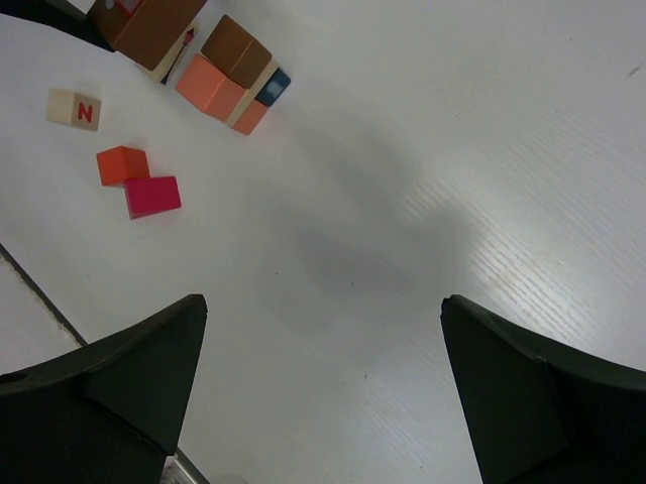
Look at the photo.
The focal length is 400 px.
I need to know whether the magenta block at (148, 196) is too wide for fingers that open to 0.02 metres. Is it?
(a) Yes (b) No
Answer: (a)
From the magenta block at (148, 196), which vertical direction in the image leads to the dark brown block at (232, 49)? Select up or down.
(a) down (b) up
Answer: (b)
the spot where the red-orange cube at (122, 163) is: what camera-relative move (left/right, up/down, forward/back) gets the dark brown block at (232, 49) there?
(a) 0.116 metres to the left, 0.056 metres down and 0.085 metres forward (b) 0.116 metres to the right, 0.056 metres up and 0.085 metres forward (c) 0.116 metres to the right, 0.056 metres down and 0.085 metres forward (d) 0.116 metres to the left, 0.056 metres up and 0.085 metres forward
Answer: (a)
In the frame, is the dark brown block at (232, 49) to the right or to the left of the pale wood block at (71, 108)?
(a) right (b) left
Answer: (a)
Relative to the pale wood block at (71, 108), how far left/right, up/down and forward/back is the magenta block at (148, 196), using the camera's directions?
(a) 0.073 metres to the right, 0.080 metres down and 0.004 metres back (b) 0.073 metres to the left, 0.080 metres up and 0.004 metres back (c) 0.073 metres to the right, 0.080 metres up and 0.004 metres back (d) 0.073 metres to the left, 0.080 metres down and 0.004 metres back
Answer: (a)
